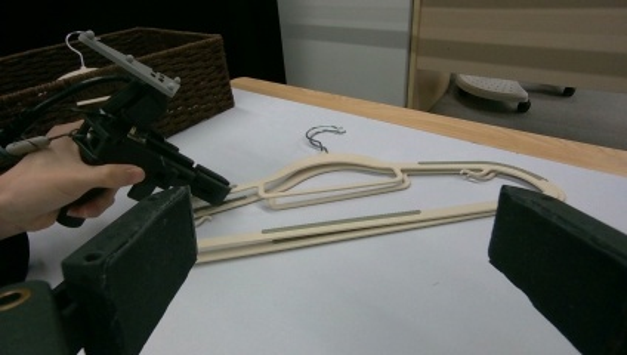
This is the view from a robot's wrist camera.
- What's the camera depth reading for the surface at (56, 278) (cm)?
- 28.7 centimeters.
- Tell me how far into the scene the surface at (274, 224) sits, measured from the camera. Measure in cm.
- 32.0 centimeters.
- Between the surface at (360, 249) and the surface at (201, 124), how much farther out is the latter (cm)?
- 23.9 centimeters.
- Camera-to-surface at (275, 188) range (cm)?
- 36.5 centimeters.
